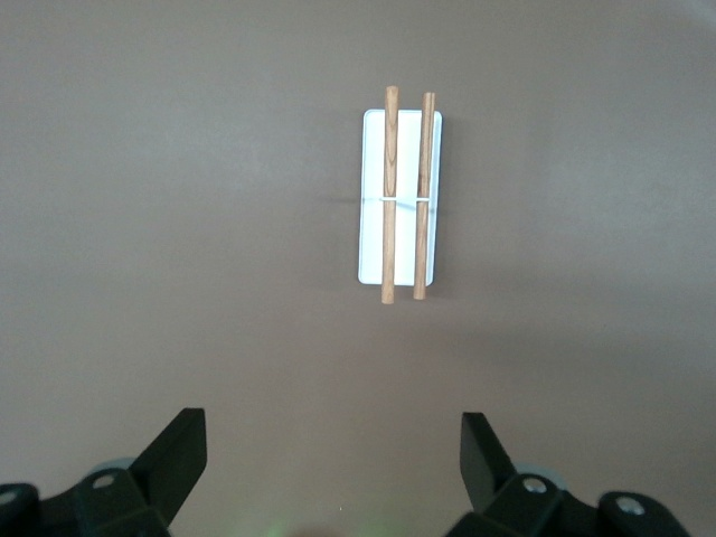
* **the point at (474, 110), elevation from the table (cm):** 0.0
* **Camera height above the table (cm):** 62.1
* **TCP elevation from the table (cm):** 46.9
